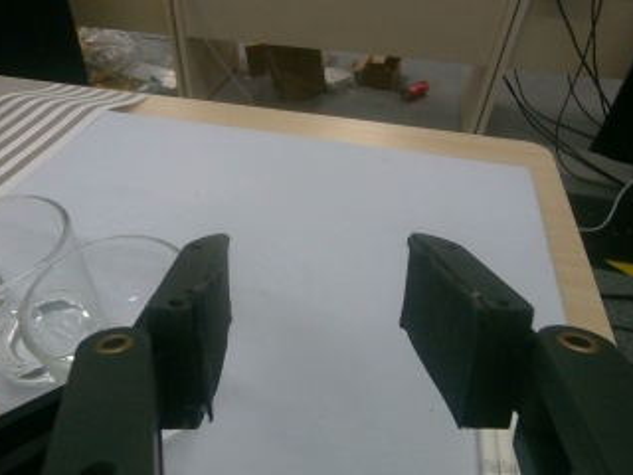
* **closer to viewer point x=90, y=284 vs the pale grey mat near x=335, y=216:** point x=90, y=284
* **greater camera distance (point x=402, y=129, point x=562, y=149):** point x=562, y=149
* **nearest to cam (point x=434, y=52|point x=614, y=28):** point x=614, y=28
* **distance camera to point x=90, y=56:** 2.16 m
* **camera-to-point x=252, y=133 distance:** 0.45 m
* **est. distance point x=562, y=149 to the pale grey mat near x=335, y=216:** 1.72 m
